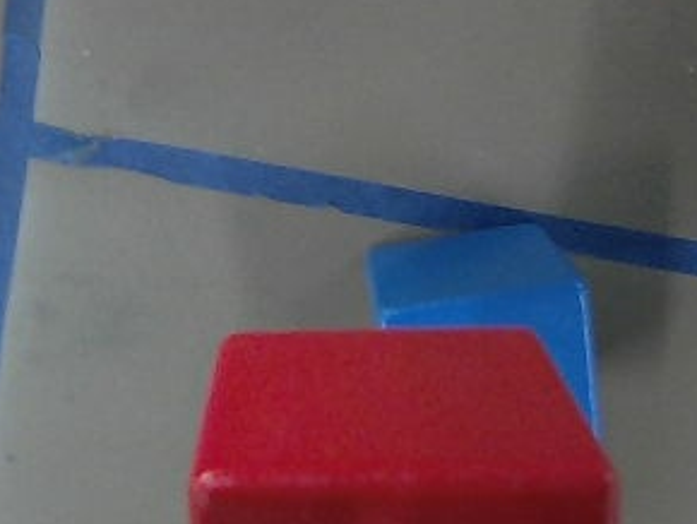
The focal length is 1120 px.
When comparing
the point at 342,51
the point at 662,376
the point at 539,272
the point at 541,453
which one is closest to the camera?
the point at 541,453

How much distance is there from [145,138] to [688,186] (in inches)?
5.77

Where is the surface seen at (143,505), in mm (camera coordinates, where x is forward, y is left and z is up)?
(326, 60, -71)

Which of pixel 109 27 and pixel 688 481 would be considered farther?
pixel 688 481

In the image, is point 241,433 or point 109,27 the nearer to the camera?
point 241,433

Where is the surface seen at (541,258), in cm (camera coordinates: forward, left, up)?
(27.6, -4.7, 0.1)

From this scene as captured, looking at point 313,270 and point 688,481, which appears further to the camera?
point 688,481

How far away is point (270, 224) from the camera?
0.303 meters

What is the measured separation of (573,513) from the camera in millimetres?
131

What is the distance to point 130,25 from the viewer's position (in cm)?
28.5

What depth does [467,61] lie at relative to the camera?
292 mm

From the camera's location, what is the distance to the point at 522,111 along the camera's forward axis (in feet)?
0.974

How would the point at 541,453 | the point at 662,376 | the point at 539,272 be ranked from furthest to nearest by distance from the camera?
the point at 662,376, the point at 539,272, the point at 541,453

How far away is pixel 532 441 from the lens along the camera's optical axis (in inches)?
5.41

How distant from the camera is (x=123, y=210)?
29.9cm

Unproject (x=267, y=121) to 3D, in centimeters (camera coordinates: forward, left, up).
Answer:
(29.4, 2.1, 3.7)

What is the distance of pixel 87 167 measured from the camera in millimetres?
295

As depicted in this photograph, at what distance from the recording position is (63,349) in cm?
31.1

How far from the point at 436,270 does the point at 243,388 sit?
13.3 cm

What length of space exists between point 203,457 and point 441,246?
0.556 ft

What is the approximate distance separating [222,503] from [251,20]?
0.591 ft

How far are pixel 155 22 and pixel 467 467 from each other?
0.186 m

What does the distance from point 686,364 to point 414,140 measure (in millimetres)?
102
